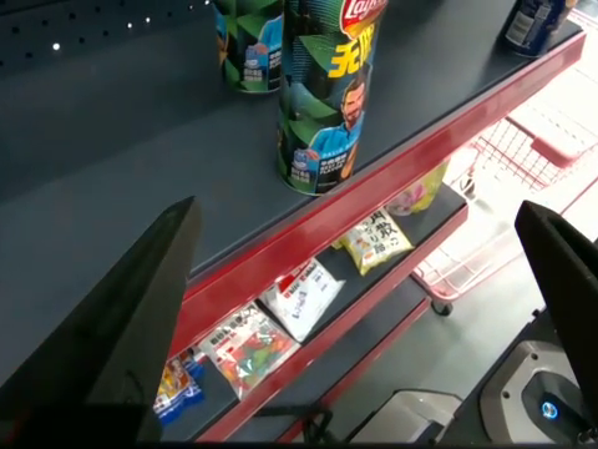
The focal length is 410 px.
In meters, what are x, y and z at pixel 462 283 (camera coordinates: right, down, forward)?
(0.510, 0.186, 1.228)

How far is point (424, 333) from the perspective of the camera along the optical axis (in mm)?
1295

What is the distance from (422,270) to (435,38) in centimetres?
85.9

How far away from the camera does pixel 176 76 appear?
42.1 centimetres

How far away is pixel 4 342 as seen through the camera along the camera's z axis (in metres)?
0.257

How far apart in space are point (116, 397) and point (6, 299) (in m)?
0.251

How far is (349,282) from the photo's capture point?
0.756 m

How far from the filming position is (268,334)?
0.668 m

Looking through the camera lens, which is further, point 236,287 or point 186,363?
point 186,363

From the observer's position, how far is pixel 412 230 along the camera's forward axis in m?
0.843

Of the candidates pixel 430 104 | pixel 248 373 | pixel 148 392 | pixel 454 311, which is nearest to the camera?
pixel 148 392

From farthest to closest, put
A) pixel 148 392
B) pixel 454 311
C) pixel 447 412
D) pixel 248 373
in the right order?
pixel 454 311 > pixel 447 412 > pixel 248 373 > pixel 148 392

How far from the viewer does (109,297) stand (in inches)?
3.42

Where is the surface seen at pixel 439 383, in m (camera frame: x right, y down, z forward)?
(0.433, 0.493, 1.218)

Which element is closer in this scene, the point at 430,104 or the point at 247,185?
the point at 247,185

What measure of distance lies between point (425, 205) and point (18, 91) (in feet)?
2.327

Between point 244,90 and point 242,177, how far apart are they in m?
0.106

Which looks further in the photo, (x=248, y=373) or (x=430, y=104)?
(x=248, y=373)

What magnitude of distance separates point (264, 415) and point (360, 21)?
3.123 ft

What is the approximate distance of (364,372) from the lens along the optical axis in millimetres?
1167

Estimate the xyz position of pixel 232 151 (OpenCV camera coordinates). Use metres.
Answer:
(-0.058, -0.063, 0.364)

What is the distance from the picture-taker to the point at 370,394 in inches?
45.85

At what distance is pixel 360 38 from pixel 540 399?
1.255 ft
